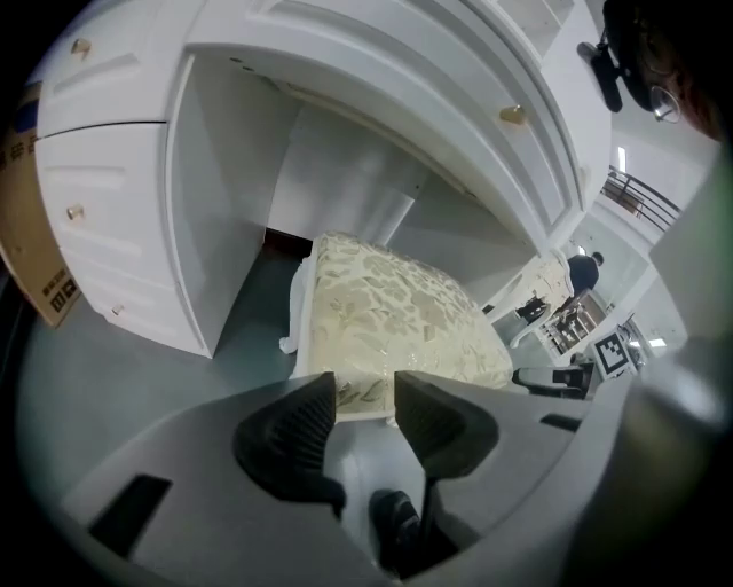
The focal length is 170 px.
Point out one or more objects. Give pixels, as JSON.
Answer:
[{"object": "cardboard box", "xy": [29, 252]}, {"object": "white drawer cabinet", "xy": [113, 219]}]

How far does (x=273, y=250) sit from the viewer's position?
77.8 cm

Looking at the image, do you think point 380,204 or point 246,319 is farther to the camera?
point 380,204

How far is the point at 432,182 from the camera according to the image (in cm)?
64.7

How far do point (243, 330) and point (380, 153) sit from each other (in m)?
0.831

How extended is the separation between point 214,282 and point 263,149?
37.2 centimetres

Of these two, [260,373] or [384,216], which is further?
[384,216]

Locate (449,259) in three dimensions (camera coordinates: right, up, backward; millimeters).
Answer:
(276, 104, -530)

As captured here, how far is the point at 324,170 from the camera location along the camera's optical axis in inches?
23.83

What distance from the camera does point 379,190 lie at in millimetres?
697

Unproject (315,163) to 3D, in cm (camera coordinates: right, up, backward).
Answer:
(-19.8, 50.9, -58.0)

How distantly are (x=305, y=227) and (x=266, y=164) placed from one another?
378mm

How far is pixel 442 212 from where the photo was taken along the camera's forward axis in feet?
1.916

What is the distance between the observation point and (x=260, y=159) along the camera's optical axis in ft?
1.169

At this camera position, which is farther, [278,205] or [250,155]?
[278,205]

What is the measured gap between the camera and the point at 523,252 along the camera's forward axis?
0.309 meters

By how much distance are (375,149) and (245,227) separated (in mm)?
555

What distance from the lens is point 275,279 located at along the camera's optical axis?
2.254 ft
